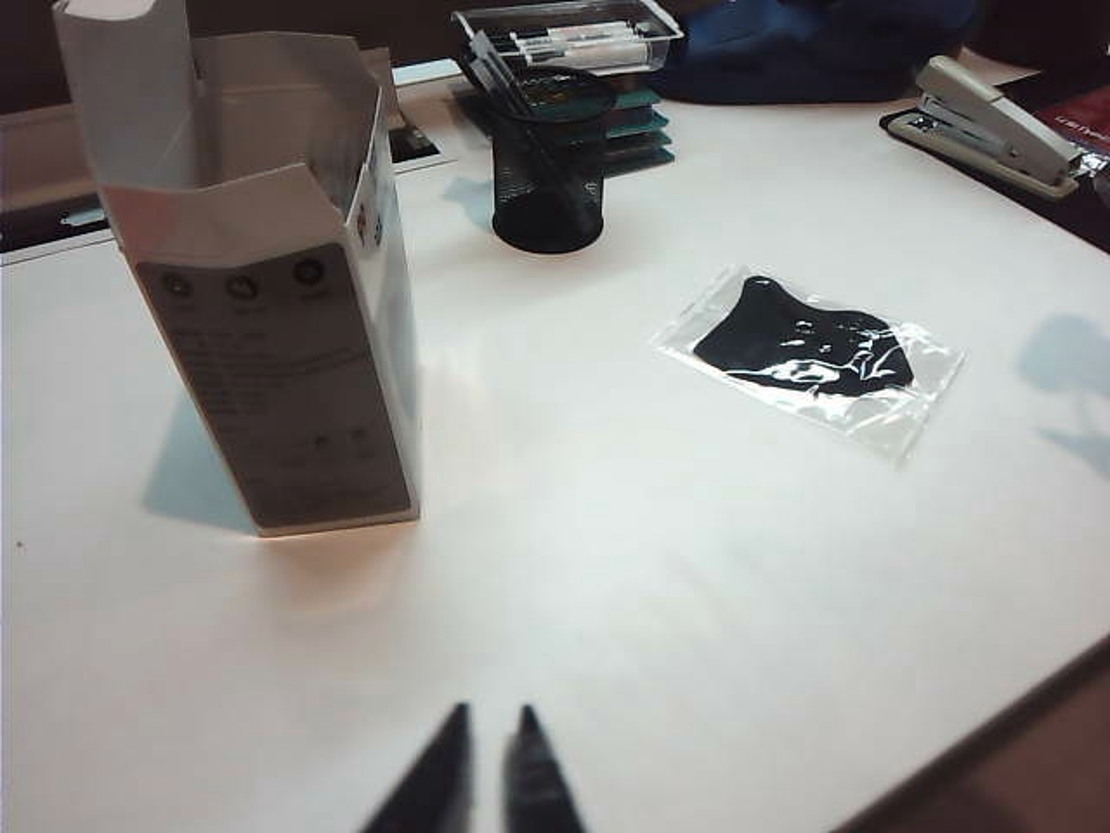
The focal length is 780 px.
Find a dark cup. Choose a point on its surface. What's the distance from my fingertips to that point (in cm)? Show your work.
Where the fingertips would meet: at (492, 734), depth ≈ 9.5 cm
Dark cup: at (548, 151), depth ≈ 52.9 cm
Forward = object depth − fingertip depth = 52.9 − 9.5 = 43.4 cm
Right of the fingertips ≈ -0.5 cm
Down from the fingertips ≈ -21.7 cm
Total distance = √(forward² + right² + down²) = √(43.4² + (-0.5)² + (-21.7)²) = 48.5 cm
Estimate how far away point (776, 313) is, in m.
0.53
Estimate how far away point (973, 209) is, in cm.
62.7
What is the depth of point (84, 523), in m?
0.39
